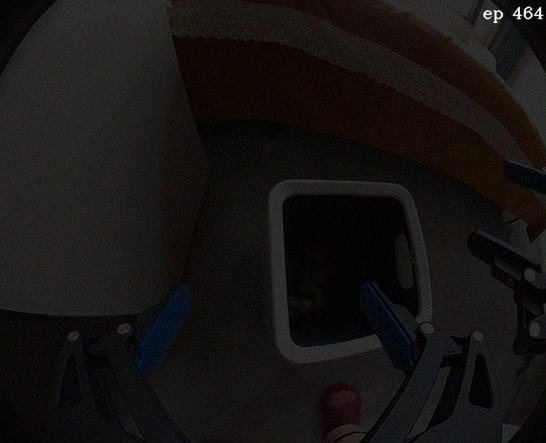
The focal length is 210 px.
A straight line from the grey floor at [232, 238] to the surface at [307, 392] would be 45.3 cm long.
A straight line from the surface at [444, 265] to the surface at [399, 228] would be 50.4 cm long.
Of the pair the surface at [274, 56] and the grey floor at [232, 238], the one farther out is the grey floor at [232, 238].
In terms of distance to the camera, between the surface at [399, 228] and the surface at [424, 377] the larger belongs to the surface at [399, 228].
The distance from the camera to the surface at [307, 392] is 41.3 cm.
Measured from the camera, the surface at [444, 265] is 54.5 cm away.
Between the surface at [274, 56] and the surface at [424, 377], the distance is 45.8 cm.
